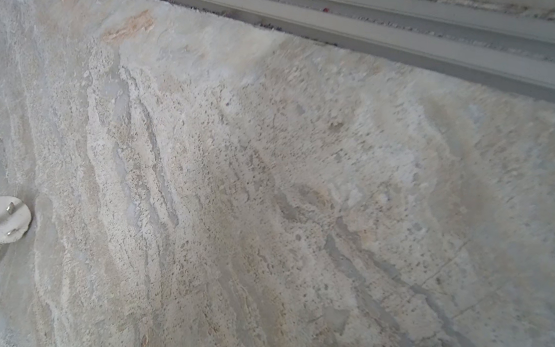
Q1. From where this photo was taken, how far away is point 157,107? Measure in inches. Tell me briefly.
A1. 8.6 inches, roughly.

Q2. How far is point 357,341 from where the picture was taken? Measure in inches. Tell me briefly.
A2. Somewhere near 5.4 inches.

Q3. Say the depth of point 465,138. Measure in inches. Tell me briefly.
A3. 6.0 inches or so.

